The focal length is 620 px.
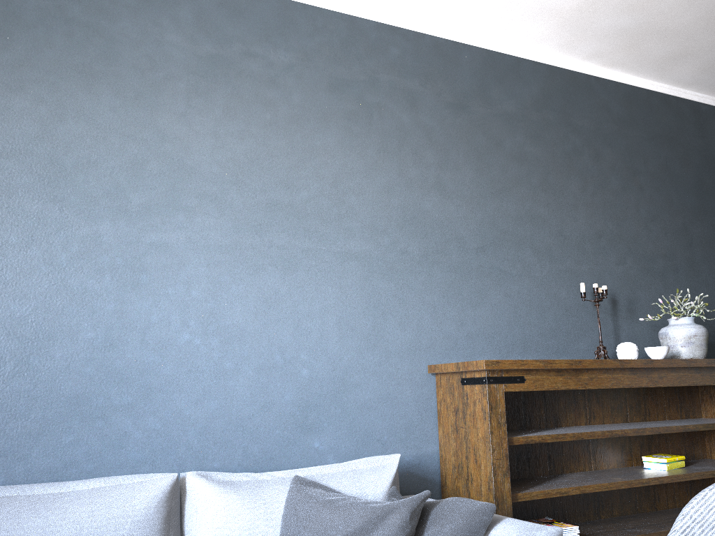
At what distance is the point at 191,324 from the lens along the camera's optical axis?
2551mm

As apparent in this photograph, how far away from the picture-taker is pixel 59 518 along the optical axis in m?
1.92

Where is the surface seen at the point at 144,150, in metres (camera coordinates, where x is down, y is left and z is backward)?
(-0.53, 0.89, -2.60)

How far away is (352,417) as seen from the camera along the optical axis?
9.12ft

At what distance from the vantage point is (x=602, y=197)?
12.1 feet

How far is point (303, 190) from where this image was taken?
113 inches

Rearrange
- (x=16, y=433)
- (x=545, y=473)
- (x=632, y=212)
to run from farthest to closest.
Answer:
(x=632, y=212) → (x=545, y=473) → (x=16, y=433)

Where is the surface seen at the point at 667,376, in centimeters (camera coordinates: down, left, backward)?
(49, -153, -306)

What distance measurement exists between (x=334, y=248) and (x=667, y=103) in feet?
8.80

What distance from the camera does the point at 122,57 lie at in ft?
8.62

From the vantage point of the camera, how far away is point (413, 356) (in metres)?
2.96

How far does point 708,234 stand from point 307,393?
2.95 metres

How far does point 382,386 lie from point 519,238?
1.16 metres

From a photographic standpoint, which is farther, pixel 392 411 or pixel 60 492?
pixel 392 411

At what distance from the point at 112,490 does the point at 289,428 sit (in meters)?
0.80

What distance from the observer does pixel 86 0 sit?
2.60m

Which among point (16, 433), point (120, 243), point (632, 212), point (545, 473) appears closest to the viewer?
point (16, 433)

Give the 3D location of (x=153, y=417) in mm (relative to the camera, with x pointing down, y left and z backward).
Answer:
(548, 798, -2427)

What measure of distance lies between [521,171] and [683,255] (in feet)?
4.30

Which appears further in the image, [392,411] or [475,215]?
[475,215]

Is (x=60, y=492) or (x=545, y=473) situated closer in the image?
(x=60, y=492)

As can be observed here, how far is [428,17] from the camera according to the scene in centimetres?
328

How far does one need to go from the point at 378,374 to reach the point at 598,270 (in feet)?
5.10
